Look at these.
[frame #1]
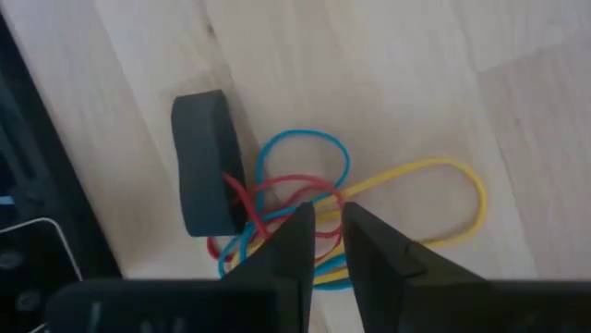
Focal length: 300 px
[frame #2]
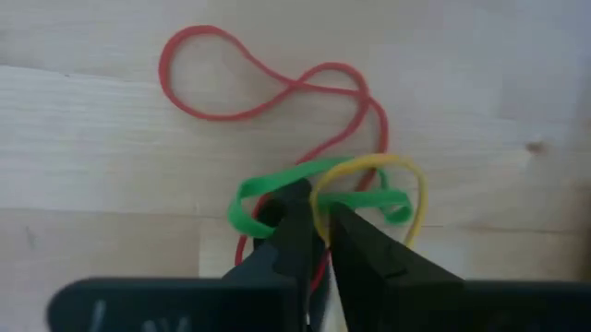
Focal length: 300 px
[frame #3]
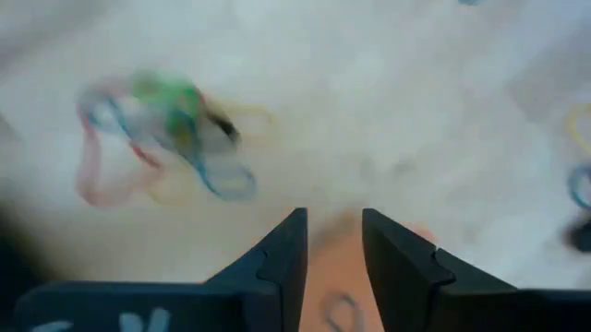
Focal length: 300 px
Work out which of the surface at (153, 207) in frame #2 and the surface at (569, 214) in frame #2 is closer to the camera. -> surface at (153, 207) in frame #2
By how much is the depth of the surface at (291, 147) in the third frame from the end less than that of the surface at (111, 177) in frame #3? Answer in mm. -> 97
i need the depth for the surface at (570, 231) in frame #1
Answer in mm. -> 124
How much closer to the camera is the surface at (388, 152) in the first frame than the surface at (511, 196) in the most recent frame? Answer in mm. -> 143
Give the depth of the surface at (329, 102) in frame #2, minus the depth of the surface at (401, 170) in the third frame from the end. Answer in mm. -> -20
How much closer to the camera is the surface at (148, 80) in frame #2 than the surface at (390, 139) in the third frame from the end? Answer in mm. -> 28
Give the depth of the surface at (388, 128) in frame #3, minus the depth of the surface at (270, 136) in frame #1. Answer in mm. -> 124
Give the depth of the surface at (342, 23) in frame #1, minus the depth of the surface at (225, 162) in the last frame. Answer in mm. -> -118
